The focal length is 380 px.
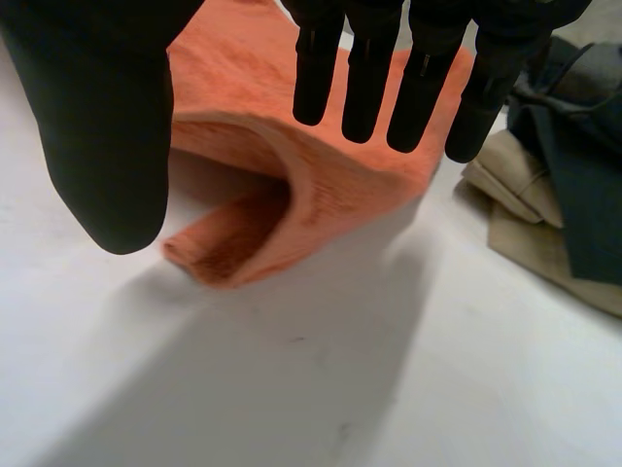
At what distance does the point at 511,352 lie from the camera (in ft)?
0.567

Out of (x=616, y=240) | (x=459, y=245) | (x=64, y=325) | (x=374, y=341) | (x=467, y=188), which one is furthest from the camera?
(x=467, y=188)

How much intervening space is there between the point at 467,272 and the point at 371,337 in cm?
8.7

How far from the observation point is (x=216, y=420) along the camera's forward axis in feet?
0.359

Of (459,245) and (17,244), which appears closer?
(17,244)

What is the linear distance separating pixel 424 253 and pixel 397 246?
0.017 meters

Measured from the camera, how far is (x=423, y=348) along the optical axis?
157 millimetres

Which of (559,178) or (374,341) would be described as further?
(559,178)

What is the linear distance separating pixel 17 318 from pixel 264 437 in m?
0.081

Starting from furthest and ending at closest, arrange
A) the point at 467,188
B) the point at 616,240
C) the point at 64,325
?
the point at 467,188 → the point at 616,240 → the point at 64,325

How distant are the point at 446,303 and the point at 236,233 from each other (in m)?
0.105

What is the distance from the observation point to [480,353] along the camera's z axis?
166 mm

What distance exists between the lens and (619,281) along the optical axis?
19.2 cm

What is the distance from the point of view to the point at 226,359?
0.407 ft

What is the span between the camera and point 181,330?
0.126m

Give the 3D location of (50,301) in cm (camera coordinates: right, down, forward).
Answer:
(-8.0, 2.2, 11.8)

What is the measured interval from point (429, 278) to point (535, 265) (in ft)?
0.273

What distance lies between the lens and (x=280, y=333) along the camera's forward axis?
13.8 cm

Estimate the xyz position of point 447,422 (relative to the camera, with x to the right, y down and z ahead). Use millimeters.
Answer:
(50, 68, 135)

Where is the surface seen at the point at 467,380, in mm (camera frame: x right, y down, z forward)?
(64, 60, 152)

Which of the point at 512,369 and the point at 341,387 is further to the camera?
the point at 512,369

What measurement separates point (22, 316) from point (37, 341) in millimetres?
10

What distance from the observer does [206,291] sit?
0.141 metres
